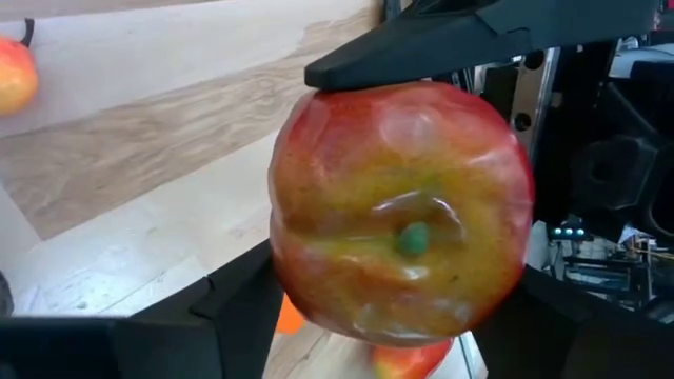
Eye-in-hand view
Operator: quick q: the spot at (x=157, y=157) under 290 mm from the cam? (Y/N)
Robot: Y.
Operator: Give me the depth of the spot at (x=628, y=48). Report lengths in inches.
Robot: 3.9 in.
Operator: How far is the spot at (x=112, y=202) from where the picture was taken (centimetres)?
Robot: 17.1 cm.
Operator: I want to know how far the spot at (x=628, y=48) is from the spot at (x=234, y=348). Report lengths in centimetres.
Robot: 13.3 cm.
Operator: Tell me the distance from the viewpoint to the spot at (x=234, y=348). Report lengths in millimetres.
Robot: 66 mm.
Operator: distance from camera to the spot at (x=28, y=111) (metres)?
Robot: 0.149 m.
